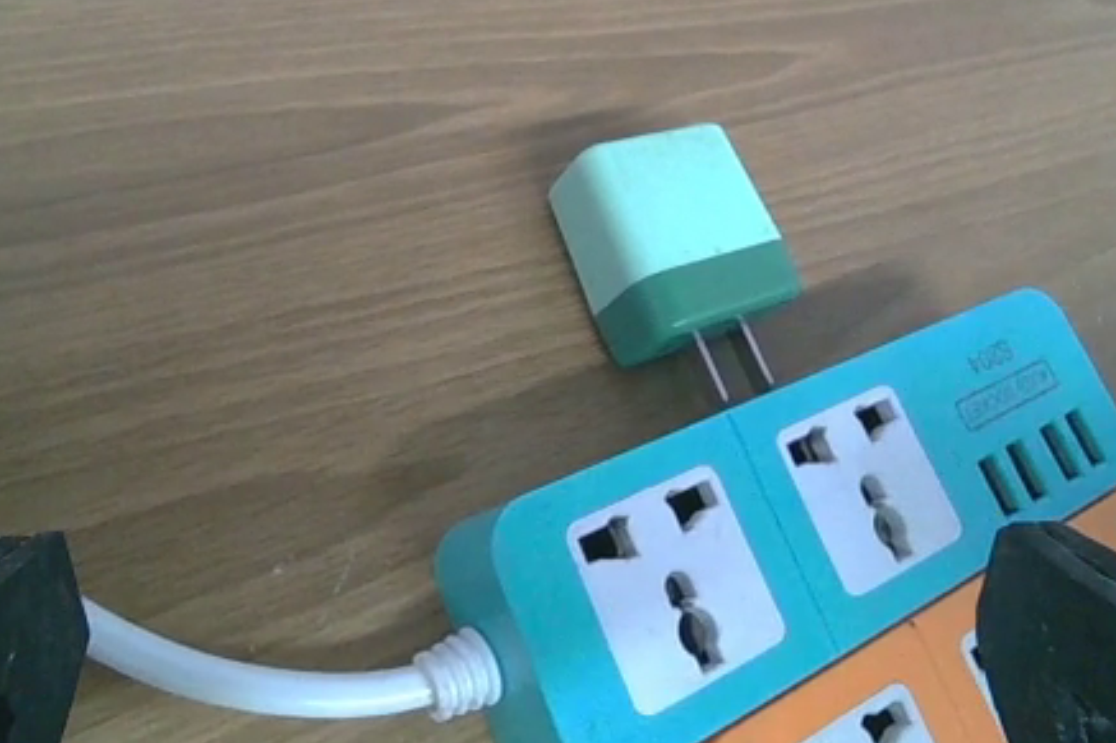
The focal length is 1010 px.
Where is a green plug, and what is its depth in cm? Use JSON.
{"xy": [678, 243], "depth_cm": 21.1}
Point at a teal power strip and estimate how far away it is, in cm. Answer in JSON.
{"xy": [780, 534], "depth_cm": 18.7}
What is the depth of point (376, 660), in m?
0.181
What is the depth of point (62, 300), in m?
0.186
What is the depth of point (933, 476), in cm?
20.5
